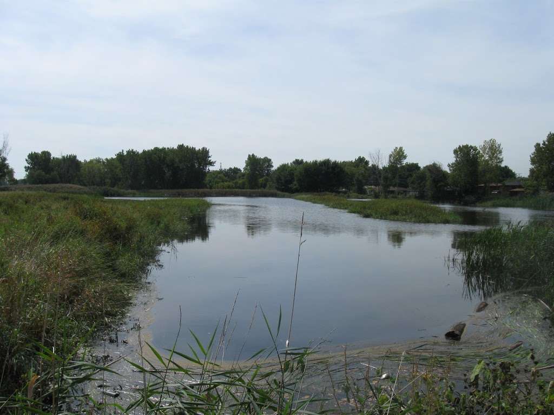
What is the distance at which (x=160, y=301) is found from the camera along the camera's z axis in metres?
8.20

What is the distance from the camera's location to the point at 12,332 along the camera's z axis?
12.6 feet

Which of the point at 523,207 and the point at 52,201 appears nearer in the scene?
the point at 52,201

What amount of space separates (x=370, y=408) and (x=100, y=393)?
2.59 m

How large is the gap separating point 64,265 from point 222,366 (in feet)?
8.79

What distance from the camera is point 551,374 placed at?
4.35 m

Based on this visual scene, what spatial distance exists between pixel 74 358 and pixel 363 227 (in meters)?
19.3

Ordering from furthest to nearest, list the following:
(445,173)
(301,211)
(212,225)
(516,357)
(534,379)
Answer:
1. (445,173)
2. (301,211)
3. (212,225)
4. (516,357)
5. (534,379)

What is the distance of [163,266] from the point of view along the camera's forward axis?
11.5 metres

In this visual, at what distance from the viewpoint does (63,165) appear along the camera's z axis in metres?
74.9

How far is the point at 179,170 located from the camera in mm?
78062

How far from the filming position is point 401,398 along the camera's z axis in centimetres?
329

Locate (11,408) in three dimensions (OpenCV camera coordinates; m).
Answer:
(-1.98, 1.50, 3.14)

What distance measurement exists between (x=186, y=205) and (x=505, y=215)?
24.5 m

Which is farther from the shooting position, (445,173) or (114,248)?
(445,173)

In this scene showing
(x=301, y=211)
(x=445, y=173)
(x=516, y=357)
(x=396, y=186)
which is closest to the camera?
(x=516, y=357)

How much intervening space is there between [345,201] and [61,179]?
178ft

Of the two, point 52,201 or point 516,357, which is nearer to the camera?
point 516,357

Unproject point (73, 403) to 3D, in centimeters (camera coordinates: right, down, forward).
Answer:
(-185, 179, 384)

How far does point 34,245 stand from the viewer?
6.85 m

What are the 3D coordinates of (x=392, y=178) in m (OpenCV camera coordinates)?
(20.69, -5.28, 75.62)

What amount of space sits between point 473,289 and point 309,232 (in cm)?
1070

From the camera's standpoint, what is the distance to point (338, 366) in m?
4.88
